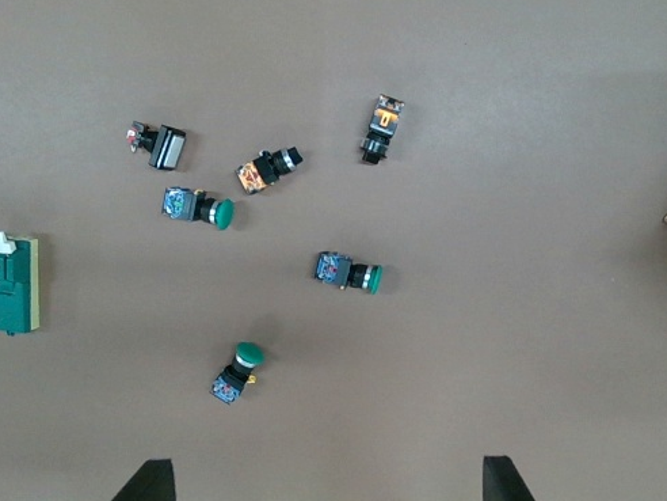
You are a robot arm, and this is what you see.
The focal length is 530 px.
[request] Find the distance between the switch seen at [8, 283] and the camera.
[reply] 66.9 centimetres.
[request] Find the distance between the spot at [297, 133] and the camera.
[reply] 64.4 centimetres.
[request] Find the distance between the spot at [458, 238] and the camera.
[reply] 64.3 centimetres.
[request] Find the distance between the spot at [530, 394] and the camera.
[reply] 66.3 centimetres.
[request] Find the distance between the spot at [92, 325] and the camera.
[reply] 70.8 centimetres.
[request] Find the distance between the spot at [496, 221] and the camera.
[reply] 63.5 centimetres.
